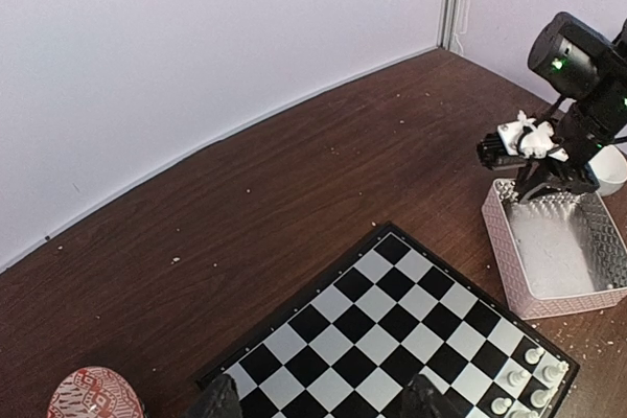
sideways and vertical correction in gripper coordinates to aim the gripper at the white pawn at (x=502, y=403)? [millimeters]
169 millimeters right, 184 millimeters down
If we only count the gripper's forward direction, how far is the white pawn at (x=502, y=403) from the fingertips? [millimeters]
104 millimeters
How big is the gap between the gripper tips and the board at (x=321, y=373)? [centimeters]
23.3 centimeters
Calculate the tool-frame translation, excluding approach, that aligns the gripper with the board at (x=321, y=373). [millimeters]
1 millimeter right, 177 millimeters down
